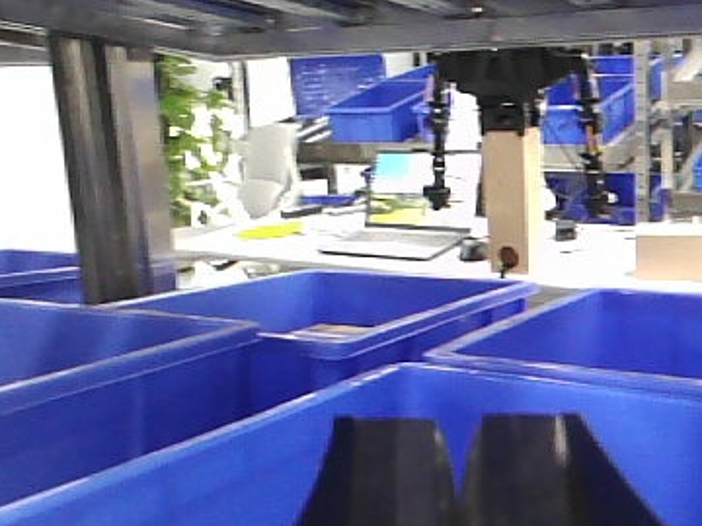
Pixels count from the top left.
- the point at (186, 14) depth value: 43.9 inches
- the point at (16, 515) distance to camera: 17.1 inches
- the point at (554, 39) distance to camera: 39.5 inches
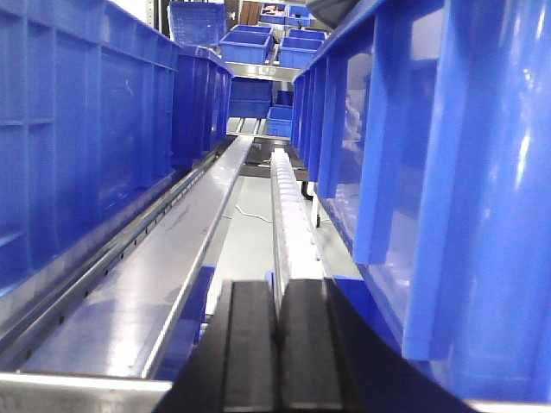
- the point at (11, 235) depth value: 8.8 inches
- the glossy crate near (449, 172) distance to camera: 6.4 inches
- the point at (464, 19) distance to camera: 5.8 inches
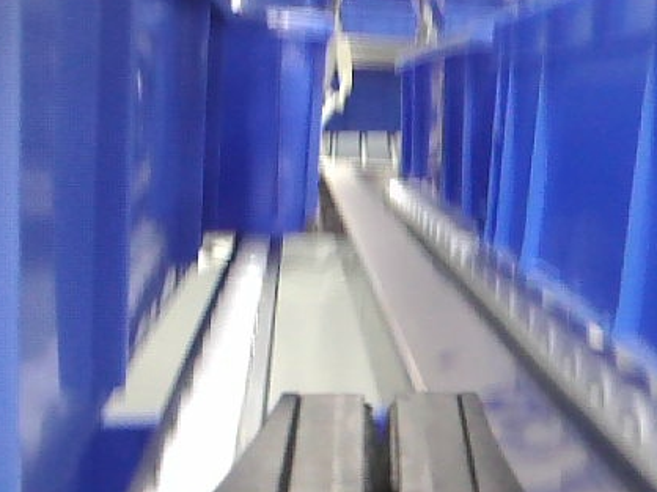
- the point at (480, 456) depth value: 3.5 inches
- the point at (612, 233) distance to camera: 13.6 inches
- the point at (478, 451) distance to camera: 3.6 inches
